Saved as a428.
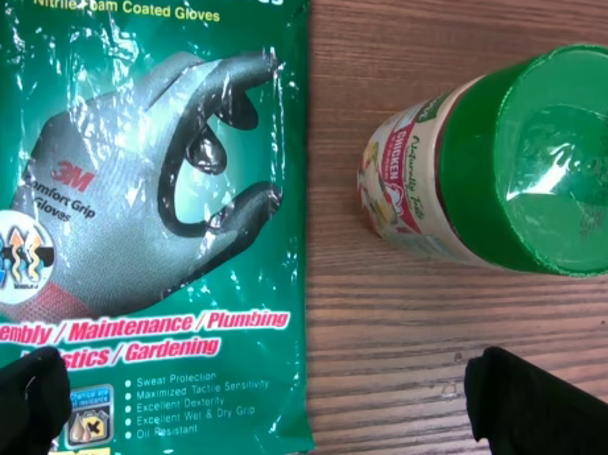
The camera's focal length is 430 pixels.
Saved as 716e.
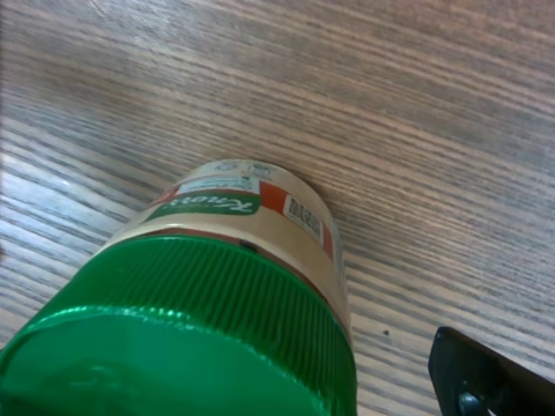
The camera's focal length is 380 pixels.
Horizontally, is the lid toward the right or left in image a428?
right

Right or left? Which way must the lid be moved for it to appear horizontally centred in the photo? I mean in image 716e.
right

